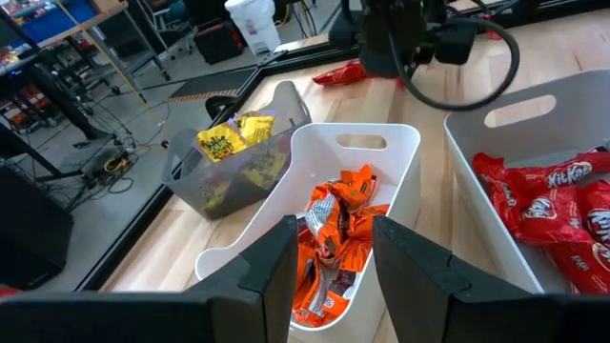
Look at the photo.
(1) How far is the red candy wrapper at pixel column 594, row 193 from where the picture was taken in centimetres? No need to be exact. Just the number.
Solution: 23
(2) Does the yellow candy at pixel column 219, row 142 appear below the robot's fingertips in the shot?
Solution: nope
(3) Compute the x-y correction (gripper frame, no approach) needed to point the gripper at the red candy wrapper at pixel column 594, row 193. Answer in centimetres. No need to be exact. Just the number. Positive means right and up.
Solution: 21, -4
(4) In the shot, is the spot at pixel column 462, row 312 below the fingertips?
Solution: yep
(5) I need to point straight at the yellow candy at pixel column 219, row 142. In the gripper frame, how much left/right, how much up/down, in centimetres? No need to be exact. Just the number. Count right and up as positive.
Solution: -13, -5
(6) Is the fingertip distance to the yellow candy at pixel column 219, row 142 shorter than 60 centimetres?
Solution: yep
